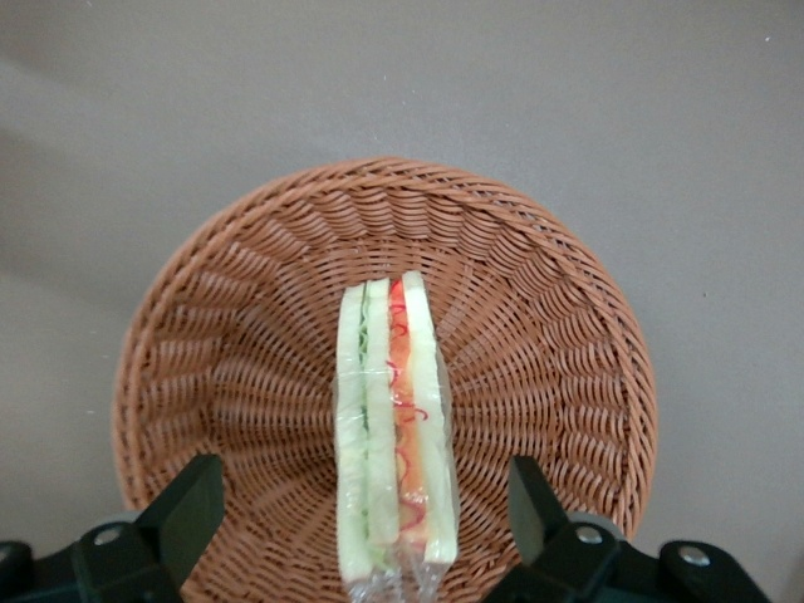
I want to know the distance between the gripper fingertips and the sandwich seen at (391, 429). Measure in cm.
about 5.1 cm
